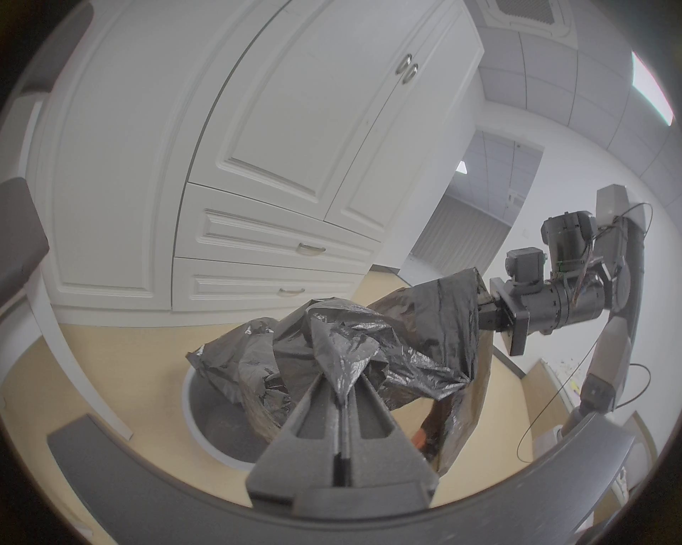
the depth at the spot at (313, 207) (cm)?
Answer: It's roughly 53.4 centimetres from the lens.
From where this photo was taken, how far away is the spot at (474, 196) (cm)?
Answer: It's roughly 443.6 centimetres from the lens.
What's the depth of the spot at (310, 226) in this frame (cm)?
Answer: Roughly 56.8 centimetres from the viewpoint.
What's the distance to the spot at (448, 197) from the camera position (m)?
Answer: I'd estimate 5.434 metres.
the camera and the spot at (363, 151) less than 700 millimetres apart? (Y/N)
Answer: Y
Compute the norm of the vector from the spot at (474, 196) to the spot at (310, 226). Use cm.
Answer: It comes to 597.0 centimetres.
